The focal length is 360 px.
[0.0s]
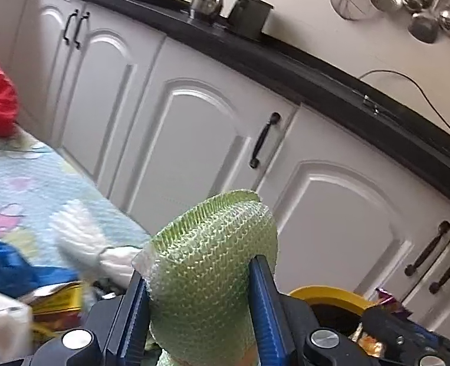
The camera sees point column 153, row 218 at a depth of 97.4cm.
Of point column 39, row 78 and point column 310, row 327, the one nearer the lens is point column 310, row 327.
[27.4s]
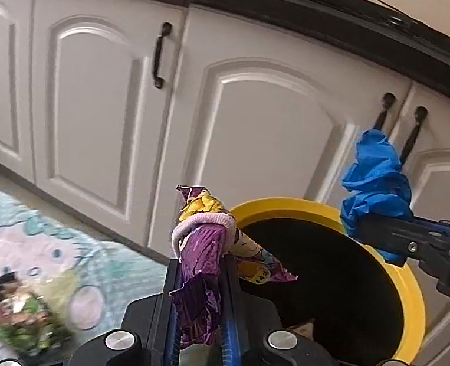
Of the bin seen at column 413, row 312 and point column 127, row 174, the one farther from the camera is point column 127, row 174.
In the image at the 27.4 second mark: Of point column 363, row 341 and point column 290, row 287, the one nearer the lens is point column 363, row 341.
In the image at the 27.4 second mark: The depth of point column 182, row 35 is 60.4cm.
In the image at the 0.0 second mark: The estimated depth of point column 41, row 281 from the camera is 23.0cm.
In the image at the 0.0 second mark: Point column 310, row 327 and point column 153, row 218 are 91.7cm apart.
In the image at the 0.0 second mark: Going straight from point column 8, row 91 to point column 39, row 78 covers 94.1cm.
